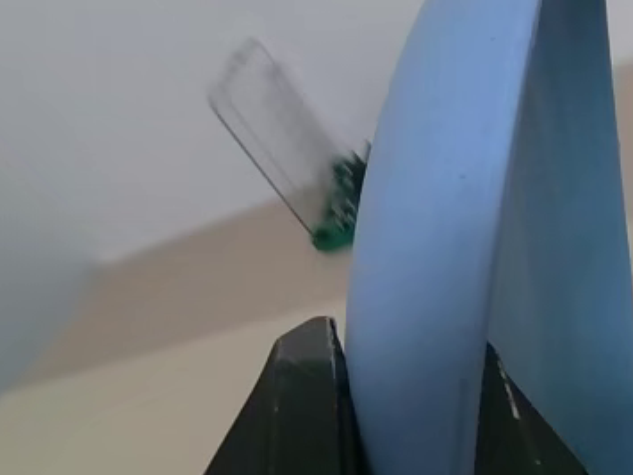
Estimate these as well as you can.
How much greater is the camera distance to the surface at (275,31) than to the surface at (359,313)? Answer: 53.9 cm.
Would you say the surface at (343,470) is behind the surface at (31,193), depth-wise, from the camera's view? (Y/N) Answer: N.
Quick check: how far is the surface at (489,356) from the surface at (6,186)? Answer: 80.7 cm.
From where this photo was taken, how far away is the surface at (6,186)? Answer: 78.7 cm.
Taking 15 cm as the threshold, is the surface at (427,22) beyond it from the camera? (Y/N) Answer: N.
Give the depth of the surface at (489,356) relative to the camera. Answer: 7.2 cm.
